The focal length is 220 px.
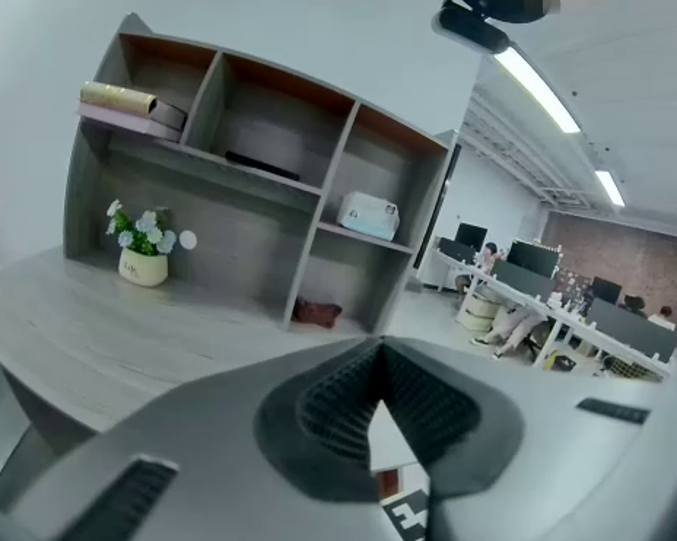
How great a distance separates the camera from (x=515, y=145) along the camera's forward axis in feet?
7.45

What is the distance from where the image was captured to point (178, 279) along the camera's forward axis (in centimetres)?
55.3

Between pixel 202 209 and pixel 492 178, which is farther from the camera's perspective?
pixel 492 178

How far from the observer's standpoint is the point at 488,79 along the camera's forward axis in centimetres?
138.2

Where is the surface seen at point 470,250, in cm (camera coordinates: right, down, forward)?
(182.1, -24.1, 269.7)

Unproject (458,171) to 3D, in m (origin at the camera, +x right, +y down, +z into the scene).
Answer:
(2.028, -1.667, 3.117)

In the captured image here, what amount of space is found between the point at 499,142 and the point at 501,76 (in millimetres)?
1613

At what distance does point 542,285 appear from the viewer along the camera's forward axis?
1619mm

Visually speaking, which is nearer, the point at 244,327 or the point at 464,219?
the point at 244,327

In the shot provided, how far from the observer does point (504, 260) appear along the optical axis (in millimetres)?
2089

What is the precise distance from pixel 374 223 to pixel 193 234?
45.8 cm

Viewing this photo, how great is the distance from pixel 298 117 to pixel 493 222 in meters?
4.43

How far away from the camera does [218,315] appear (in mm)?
493

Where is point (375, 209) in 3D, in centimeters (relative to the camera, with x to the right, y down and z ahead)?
(8.5, -14.3, 49.4)

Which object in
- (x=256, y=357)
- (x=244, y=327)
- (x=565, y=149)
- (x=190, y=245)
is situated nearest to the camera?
(x=256, y=357)

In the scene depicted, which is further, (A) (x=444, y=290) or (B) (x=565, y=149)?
(A) (x=444, y=290)

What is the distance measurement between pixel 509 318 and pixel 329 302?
2571mm

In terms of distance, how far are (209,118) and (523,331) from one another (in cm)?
297.2

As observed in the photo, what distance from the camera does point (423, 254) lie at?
350.2 centimetres

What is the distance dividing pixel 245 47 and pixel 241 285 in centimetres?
60.9

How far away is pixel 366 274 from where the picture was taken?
0.64 metres

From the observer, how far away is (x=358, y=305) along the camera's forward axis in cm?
67.0

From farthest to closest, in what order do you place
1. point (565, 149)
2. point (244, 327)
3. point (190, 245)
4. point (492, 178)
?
1. point (492, 178)
2. point (565, 149)
3. point (190, 245)
4. point (244, 327)
